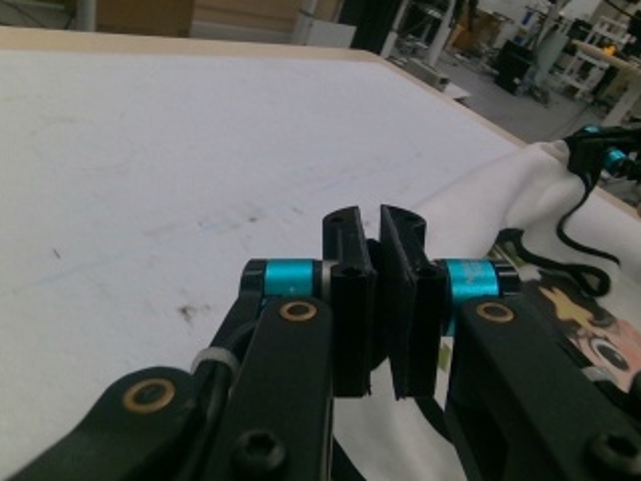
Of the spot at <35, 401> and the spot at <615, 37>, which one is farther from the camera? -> Looks like the spot at <615, 37>.
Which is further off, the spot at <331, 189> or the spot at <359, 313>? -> The spot at <331, 189> is deeper.
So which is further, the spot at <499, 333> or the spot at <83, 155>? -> Farther: the spot at <83, 155>
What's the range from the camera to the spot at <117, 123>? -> Close to 27.1 cm.
